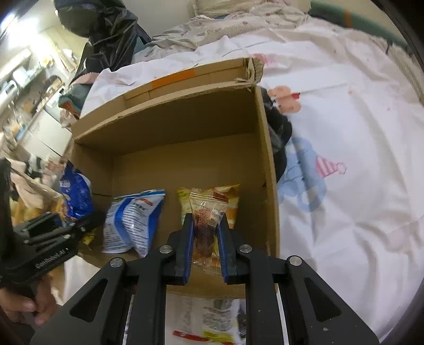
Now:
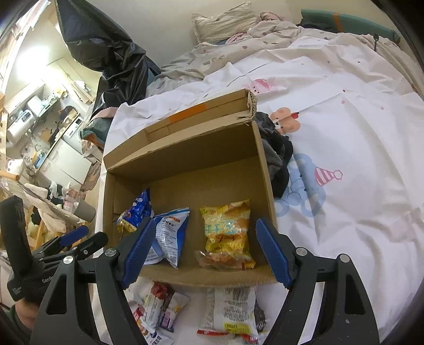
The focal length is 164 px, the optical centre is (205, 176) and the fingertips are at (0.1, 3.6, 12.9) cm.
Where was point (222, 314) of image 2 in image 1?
[201, 321]
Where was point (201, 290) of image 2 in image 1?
[176, 288]
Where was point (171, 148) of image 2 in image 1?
[148, 113]
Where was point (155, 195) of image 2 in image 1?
[127, 171]
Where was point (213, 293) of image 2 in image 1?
[191, 296]
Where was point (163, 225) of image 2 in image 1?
[132, 209]
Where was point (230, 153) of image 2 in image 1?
[220, 125]
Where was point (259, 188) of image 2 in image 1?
[251, 171]
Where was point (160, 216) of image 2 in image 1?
[130, 197]
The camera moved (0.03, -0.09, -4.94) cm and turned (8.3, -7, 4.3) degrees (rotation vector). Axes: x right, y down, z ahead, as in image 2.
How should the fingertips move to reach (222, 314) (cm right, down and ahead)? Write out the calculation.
Match in image 1: (201, 321)
Lens distortion: too large to triangulate
Depth by eye ≈ 14.9 cm
Right of the camera ≈ 2.2 cm
Down from the camera ≈ 17.2 cm
Offset = (right, down, depth) - fingertips = (2.2, 17.2, 14.9) - (0.1, 3.6, 12.9) = (2.1, 13.6, 2.0) cm
Would closing now pinch that exact spot? no
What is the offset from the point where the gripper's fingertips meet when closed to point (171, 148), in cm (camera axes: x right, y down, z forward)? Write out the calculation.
Match in image 1: (148, 113)
Lens distortion: too large to triangulate
Depth by eye ≈ 22.8 cm
Right of the camera = (x - centre x) * depth / focal length = (171 - 205) * 22.8 / 164 = -4.7 cm
Down from the camera = (y - centre y) * depth / focal length = (148 - 176) * 22.8 / 164 = -3.9 cm
Offset = (right, down, depth) - fingertips = (-4.7, -3.9, 22.8) - (0.1, 3.6, 12.9) = (-4.8, -7.5, 9.9) cm
Would closing now pinch that exact spot? no
